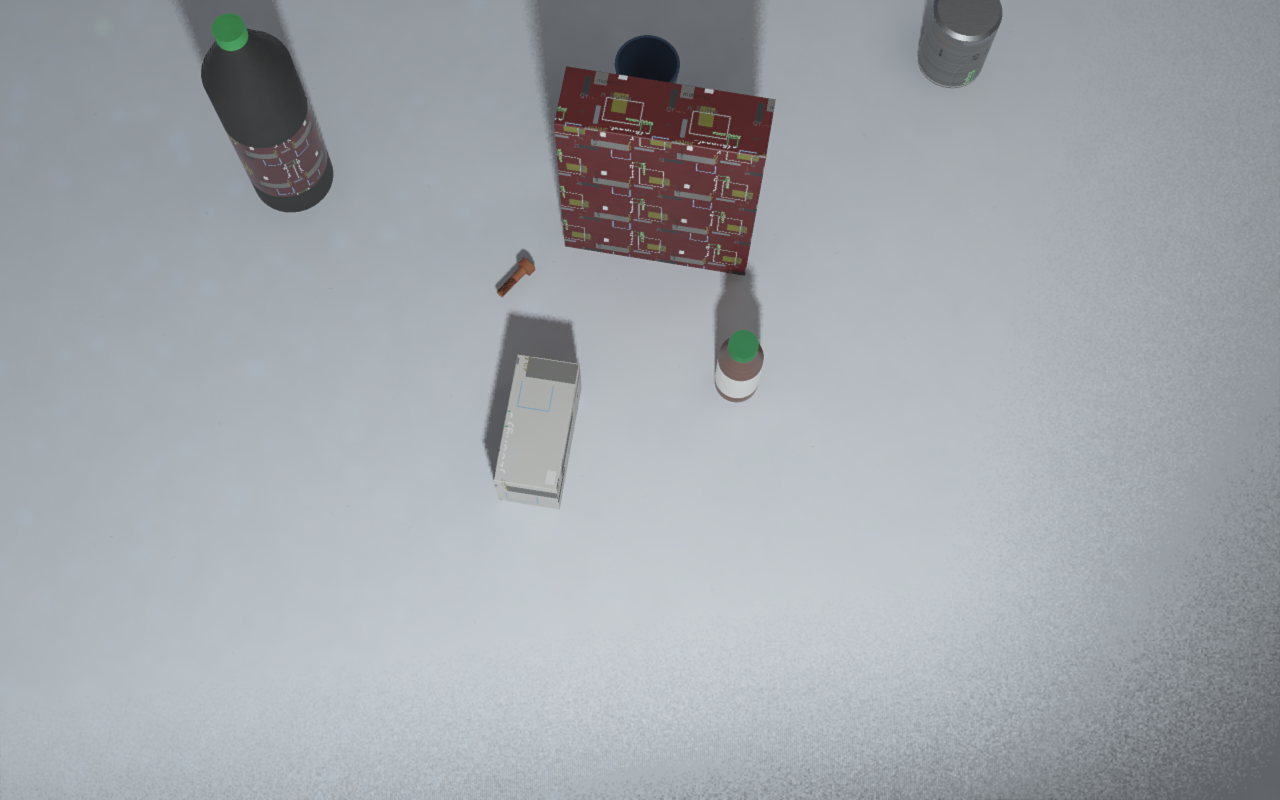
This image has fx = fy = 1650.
Looking through the camera, the can at column 958, row 40 is about 1.75 metres away.
From where the picture was taken, the box at column 660, row 169 is about 1.57 metres away.
The bolt at column 516, row 276 has a depth from the camera of 1.76 metres.
The spot at pixel column 625, row 201 has a depth from the camera of 1.65 metres.
Seen from the camera, the bottle at column 266, row 115 lies at a depth of 1.59 metres.
